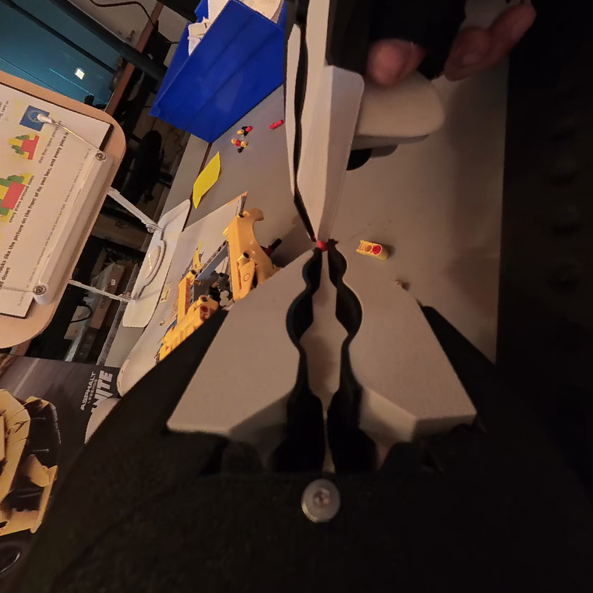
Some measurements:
- Estimate depth: the short yellow connector at (373, 251). In centimeters, please. Number only.
= 19.7
- Can you measure the point at (67, 386) to the blue bin at (220, 77) (centimeters)? Number only.
= 46.2
- How far is the point at (97, 295) located from the short yellow connector at (373, 251) (centimeters)? Number only.
= 398.3
- Which would the camera see as farther away: the blue bin at (220, 77) or the point at (155, 186)?
= point at (155, 186)
- Please report the distance between the lens and the point at (319, 204). In centimeters, please. Number only.
= 12.9
- Can you tell me which is farther away, the point at (467, 427) or the point at (97, 295)?
= point at (97, 295)
- Tell me which of the point at (371, 442) and the point at (332, 435) is more distant from the lens.
= point at (332, 435)
